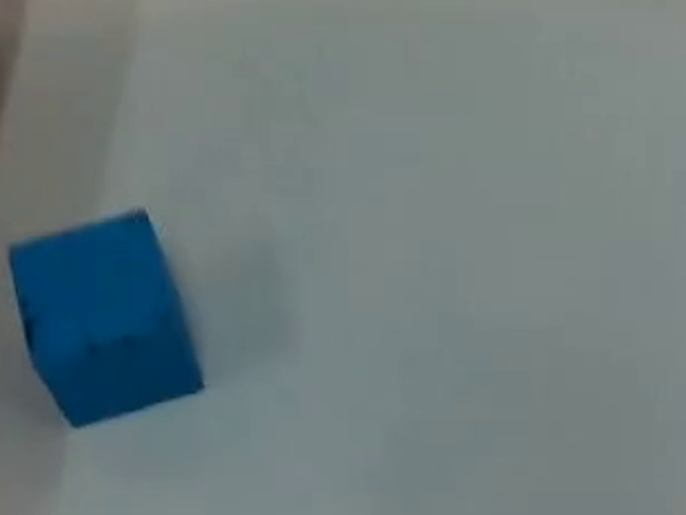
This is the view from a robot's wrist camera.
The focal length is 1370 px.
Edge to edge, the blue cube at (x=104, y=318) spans 5.2cm.
